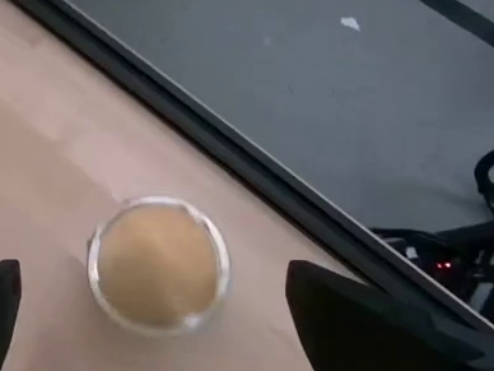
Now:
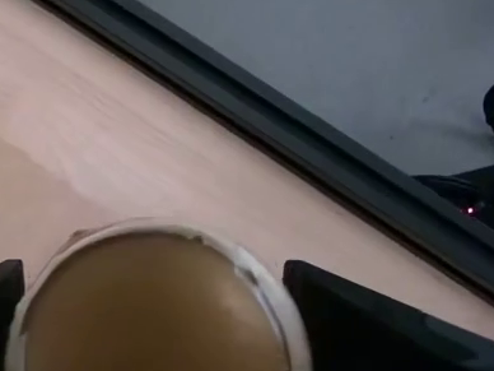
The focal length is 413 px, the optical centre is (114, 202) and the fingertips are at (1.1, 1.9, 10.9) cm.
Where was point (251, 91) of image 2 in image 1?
[252, 156]
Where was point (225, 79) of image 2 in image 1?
[232, 144]
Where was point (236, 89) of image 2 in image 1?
[241, 152]
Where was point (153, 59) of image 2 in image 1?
[179, 121]
